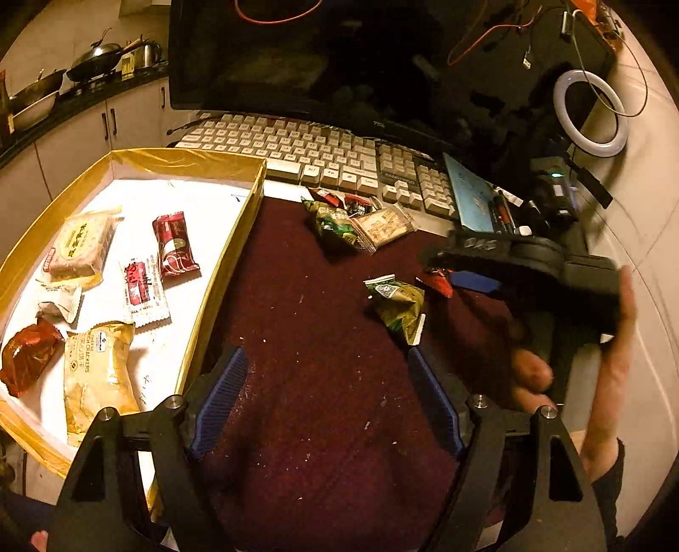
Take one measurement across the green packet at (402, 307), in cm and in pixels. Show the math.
Actual size: about 3.9 cm
Opposite edges: (379, 317), (424, 299)
Size in pixels = sqrt((424 - 379)^2 + (317 - 299)^2) = 48 px
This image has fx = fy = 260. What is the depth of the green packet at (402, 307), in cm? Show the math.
Distance = focal length * actual size / size in pixels = 260 * 3.9 / 48 = 21.1 cm
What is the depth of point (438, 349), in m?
0.20
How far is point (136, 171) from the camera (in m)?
0.25
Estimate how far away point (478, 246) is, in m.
0.14
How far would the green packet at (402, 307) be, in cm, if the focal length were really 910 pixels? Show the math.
Distance = focal length * actual size / size in pixels = 910 * 3.9 / 48 = 73.9 cm
